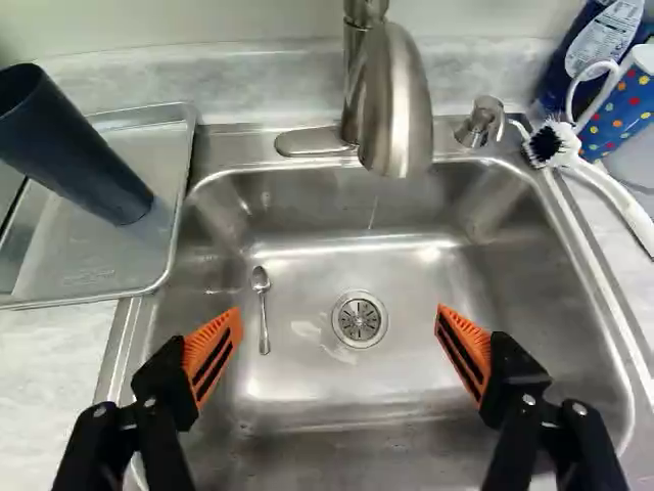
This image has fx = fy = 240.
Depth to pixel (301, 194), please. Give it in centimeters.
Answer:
Roughly 43.0cm.
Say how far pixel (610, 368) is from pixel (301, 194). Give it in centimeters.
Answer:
Roughly 48.0cm.
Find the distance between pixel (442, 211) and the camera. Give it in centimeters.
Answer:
Roughly 48.9cm.
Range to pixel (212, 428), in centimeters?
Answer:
Roughly 35.6cm.
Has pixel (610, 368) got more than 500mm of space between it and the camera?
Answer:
No.
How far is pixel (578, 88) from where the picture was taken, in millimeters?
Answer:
Roughly 341mm.
